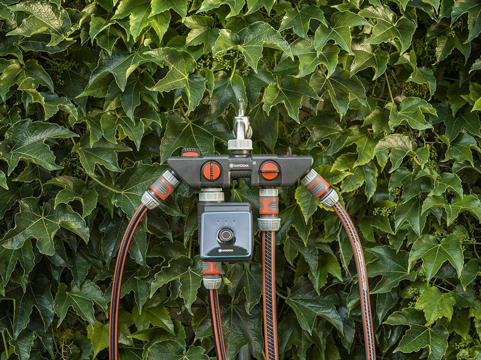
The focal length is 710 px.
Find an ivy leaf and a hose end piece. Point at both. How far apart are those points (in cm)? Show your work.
Ivy leaf: pixel (252, 42), depth ≈ 123.9 cm
Hose end piece: pixel (160, 190), depth ≈ 107.5 cm
Gap across the image ≈ 29.4 cm
Depth gap = 123.9 - 107.5 = 16.4 cm
Straight-line distance = sqrt(gap across the image^2 + depth gap^2) = sqrt(29.4^2 + 16.4^2) = 33.7 cm
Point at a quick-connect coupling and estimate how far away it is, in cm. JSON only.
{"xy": [269, 210], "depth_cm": 107.7}
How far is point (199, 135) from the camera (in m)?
1.31
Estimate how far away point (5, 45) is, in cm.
127.7
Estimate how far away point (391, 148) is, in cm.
130.4
